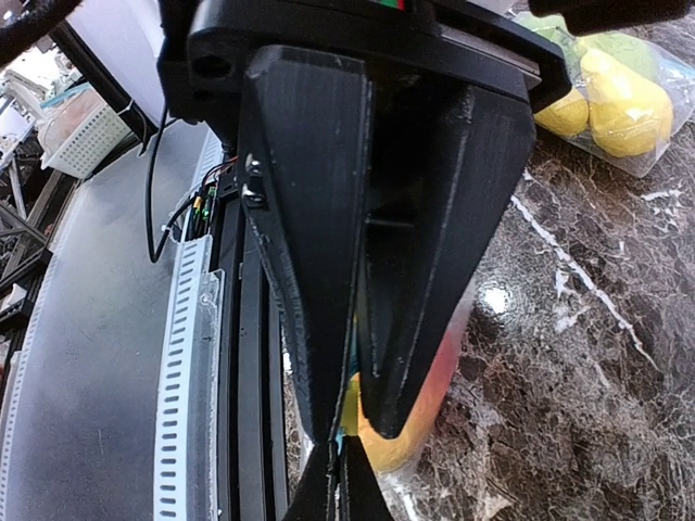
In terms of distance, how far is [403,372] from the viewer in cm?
7.4

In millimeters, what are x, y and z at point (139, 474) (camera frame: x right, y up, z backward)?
(-168, -182, -250)

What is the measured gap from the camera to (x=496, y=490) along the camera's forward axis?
0.544 ft

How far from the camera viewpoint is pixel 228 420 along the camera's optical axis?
252 mm

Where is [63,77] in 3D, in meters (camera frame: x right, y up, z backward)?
(-0.815, 0.546, -0.805)

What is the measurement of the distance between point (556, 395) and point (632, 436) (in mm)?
55

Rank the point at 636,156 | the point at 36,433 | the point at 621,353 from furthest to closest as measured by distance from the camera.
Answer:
1. the point at 36,433
2. the point at 636,156
3. the point at 621,353

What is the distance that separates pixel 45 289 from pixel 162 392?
0.411 m

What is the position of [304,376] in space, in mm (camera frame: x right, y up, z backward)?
(-6, -23, -71)

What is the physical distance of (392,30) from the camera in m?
0.058

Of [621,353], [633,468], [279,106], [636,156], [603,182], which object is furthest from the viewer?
[603,182]

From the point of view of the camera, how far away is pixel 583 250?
0.217 m

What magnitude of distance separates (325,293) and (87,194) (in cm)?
76.1

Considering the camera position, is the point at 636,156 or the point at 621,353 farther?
the point at 636,156

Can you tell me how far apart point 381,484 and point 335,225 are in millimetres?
192

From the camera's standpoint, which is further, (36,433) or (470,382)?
(36,433)

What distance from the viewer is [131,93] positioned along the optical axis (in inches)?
21.99

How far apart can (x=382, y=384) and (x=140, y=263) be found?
1.339 ft

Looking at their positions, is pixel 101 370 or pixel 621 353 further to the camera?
pixel 101 370

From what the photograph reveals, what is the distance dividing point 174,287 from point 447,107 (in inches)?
13.71

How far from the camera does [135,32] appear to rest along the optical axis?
0.461m

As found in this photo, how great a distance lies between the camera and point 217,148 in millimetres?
472

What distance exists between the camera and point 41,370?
0.388 metres
